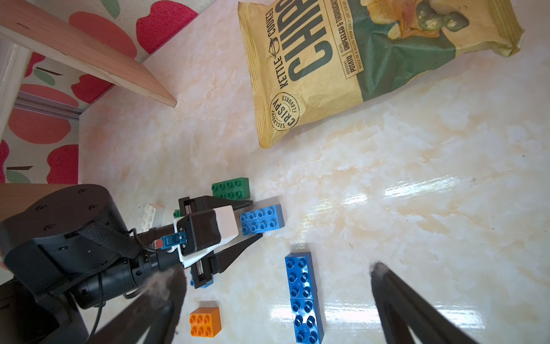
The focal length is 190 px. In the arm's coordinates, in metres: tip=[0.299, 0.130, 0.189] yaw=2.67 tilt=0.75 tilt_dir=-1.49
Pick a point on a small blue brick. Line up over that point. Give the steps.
Small blue brick: pixel (262, 220)
Where the gripper would land: (337, 228)
Error right in the picture ≈ -0.097 m
Error up in the picture ≈ 0.007 m
Picture right, in the arm's axes = (cos(yaw), sin(yaw)) = (cos(2.67), sin(2.67)) = (-0.891, 0.454)
Picture up, in the arm's axes = (-sin(yaw), cos(yaw)) = (-0.454, -0.891)
Move = error right * picture right + error up * picture up = -0.097 * (-0.891, 0.454) + 0.007 * (-0.454, -0.891) = (0.083, -0.050) m
New position = tip + move = (0.299, 0.130) + (0.083, -0.050) = (0.382, 0.080) m
Distance to move = sqrt(0.083^2 + (-0.050)^2) = 0.097 m
Already lined up (within 0.02 m)? 0.097 >= 0.02, so no
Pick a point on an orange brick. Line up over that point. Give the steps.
Orange brick: pixel (205, 321)
Where the gripper would land: (337, 228)
Error right in the picture ≈ -0.206 m
Error up in the picture ≈ -0.147 m
Picture right, in the arm's axes = (cos(yaw), sin(yaw)) = (cos(2.67), sin(2.67)) = (-0.891, 0.454)
Picture up, in the arm's axes = (-sin(yaw), cos(yaw)) = (-0.454, -0.891)
Move = error right * picture right + error up * picture up = -0.206 * (-0.891, 0.454) + (-0.147) * (-0.454, -0.891) = (0.250, 0.037) m
New position = tip + move = (0.299, 0.130) + (0.250, 0.037) = (0.549, 0.167) m
Distance to move = sqrt(0.250^2 + 0.037^2) = 0.253 m
Already lined up (within 0.02 m)? 0.253 >= 0.02, so no
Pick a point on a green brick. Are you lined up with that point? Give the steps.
Green brick: pixel (233, 189)
Where the gripper would land: (337, 228)
Error right in the picture ≈ -0.156 m
Error up in the picture ≈ 0.049 m
Picture right, in the arm's axes = (cos(yaw), sin(yaw)) = (cos(2.67), sin(2.67)) = (-0.891, 0.454)
Picture up, in the arm's axes = (-sin(yaw), cos(yaw)) = (-0.454, -0.891)
Move = error right * picture right + error up * picture up = -0.156 * (-0.891, 0.454) + 0.049 * (-0.454, -0.891) = (0.117, -0.114) m
New position = tip + move = (0.299, 0.130) + (0.117, -0.114) = (0.416, 0.016) m
Distance to move = sqrt(0.117^2 + (-0.114)^2) = 0.163 m
Lined up (within 0.02 m)? 0.163 >= 0.02, so no
